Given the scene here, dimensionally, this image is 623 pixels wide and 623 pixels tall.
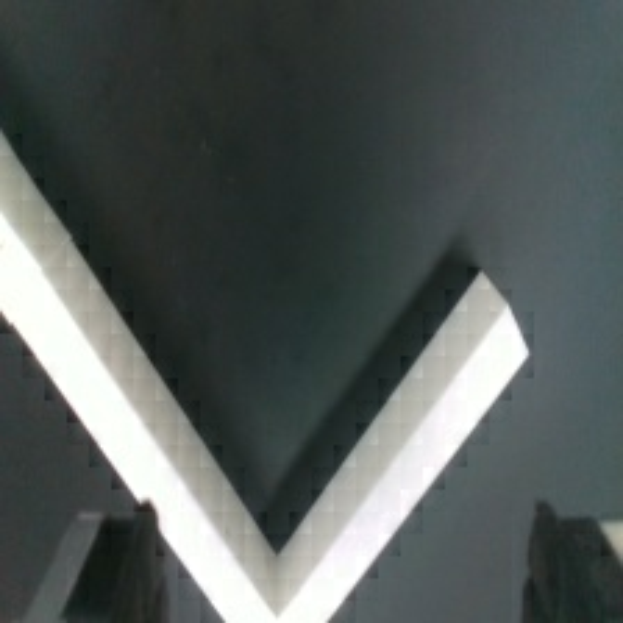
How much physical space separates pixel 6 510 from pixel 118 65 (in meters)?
0.154

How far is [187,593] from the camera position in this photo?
0.264 meters

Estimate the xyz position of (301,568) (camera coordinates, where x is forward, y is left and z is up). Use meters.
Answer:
(0.238, 0.008, -0.080)

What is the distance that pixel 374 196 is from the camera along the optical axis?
22.6 cm

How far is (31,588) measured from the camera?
25.4cm

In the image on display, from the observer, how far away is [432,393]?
0.227 m

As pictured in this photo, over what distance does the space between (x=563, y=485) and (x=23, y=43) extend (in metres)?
0.321

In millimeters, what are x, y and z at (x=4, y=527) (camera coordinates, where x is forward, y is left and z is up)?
(245, 174, -69)

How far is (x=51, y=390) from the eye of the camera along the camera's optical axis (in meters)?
0.231

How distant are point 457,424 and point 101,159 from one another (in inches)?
7.48

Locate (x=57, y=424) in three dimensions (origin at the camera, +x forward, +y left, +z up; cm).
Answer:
(23.5, 13.8, -3.5)

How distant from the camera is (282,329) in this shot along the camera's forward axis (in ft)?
0.773

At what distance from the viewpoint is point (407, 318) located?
240 millimetres

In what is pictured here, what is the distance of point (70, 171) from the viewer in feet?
0.689

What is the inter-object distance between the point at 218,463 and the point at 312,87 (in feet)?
0.414

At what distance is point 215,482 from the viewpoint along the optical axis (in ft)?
0.782

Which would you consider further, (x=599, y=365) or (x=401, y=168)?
(x=599, y=365)

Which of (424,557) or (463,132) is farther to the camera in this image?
(424,557)

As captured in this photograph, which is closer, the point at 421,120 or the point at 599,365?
the point at 421,120

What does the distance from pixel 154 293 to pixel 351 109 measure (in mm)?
113

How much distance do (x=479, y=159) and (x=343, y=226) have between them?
0.238 ft
